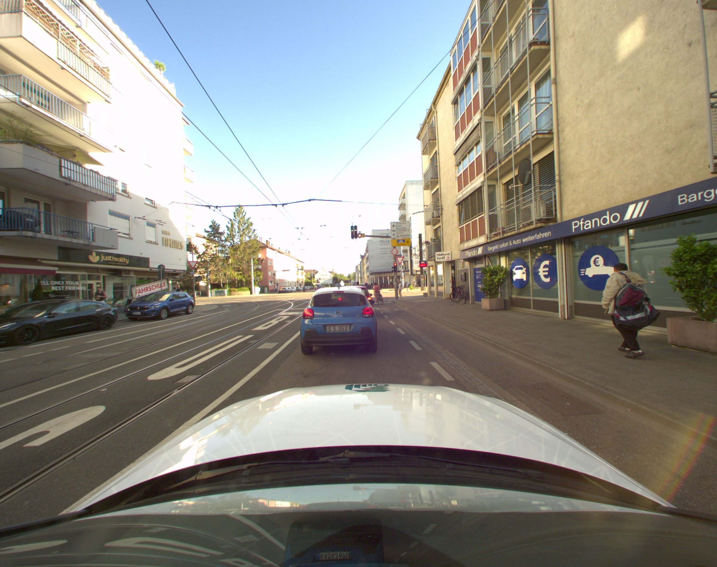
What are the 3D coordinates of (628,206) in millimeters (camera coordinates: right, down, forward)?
(5772, -1609, 5849)

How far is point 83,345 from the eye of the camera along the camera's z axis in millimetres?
8203

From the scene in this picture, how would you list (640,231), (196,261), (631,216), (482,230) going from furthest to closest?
(196,261) > (482,230) > (640,231) > (631,216)

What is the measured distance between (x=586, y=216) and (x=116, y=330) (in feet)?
57.0

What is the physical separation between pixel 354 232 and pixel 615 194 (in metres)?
18.1

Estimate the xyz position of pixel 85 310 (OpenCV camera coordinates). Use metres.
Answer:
(-12.20, 1.24, 11.77)

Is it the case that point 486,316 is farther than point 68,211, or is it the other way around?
point 68,211

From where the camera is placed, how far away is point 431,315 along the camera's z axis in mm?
11056

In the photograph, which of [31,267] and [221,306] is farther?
[221,306]

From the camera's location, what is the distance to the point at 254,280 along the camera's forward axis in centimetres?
6961

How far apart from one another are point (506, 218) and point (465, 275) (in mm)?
4886

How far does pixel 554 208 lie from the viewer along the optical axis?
8.58m

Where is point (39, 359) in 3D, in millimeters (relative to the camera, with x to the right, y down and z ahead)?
(-7722, 1825, 6395)

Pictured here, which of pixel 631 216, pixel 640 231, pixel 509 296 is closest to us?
pixel 631 216

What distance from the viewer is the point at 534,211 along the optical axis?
8.82 meters

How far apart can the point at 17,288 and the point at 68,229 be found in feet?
13.7

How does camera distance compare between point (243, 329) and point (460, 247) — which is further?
point (460, 247)

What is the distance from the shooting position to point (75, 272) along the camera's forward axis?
15.1m

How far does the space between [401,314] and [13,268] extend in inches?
658

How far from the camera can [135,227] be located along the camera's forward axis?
1862 cm

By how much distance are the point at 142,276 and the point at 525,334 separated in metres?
25.8

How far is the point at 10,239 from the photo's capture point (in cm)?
1174

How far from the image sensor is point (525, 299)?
33.6 ft
